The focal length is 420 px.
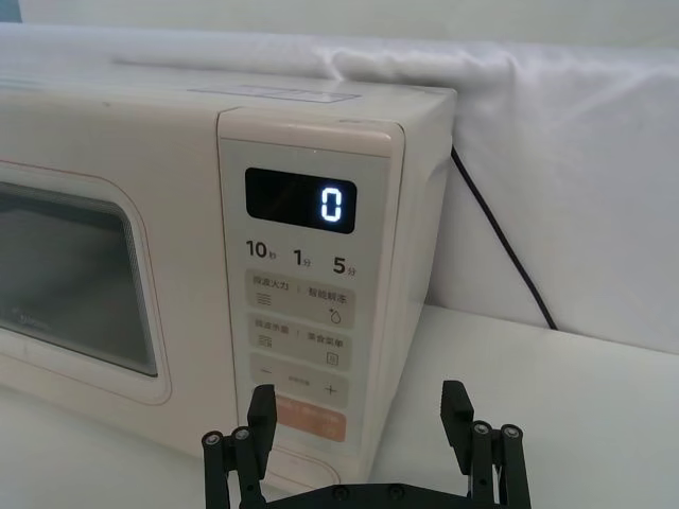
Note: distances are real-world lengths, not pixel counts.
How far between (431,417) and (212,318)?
0.739 ft

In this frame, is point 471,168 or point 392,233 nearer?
point 392,233

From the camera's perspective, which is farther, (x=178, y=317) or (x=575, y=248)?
(x=575, y=248)

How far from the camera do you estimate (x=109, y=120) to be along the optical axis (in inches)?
7.93

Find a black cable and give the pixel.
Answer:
[499, 234]

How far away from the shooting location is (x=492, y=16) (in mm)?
483

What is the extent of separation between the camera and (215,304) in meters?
0.229

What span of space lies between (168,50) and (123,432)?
0.422 metres

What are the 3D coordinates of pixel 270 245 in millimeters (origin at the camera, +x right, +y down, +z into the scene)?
(-35, -8, 200)

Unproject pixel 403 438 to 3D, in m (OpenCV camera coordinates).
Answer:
(0.050, 0.146, 0.342)

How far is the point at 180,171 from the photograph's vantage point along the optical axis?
0.200 meters

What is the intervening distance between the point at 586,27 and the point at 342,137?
17.59 inches

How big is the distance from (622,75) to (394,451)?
378 millimetres

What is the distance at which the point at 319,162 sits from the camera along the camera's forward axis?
175mm

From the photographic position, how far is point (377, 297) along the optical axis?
0.193 meters

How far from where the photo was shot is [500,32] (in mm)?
486

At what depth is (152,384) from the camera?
281mm

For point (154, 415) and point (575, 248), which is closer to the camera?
point (154, 415)
